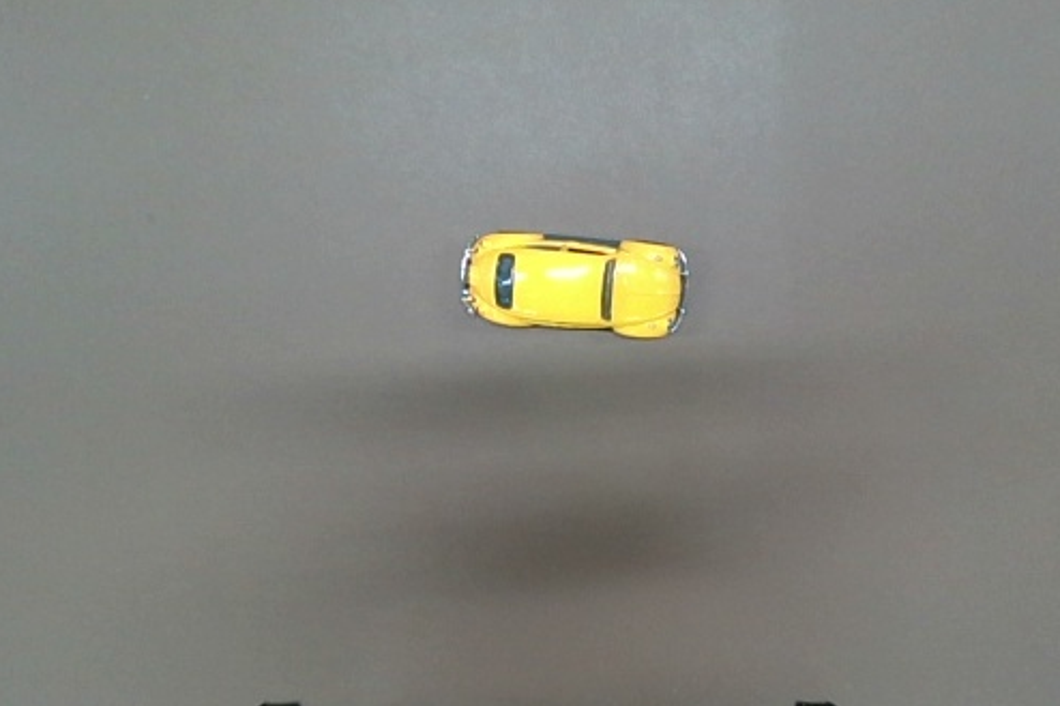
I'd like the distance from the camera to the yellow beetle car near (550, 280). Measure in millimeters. 389 mm or so.
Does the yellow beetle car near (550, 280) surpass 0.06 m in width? No.
